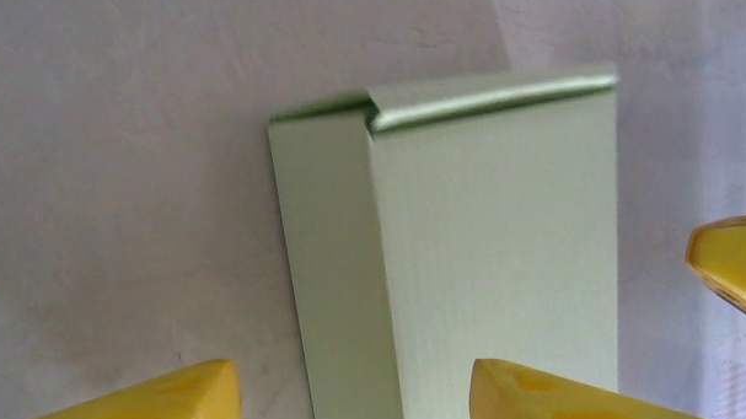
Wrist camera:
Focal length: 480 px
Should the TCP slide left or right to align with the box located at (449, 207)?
right

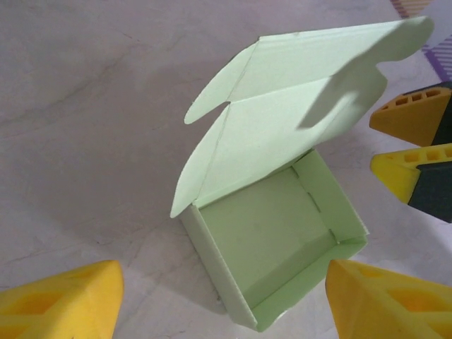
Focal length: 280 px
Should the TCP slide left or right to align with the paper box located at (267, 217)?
right

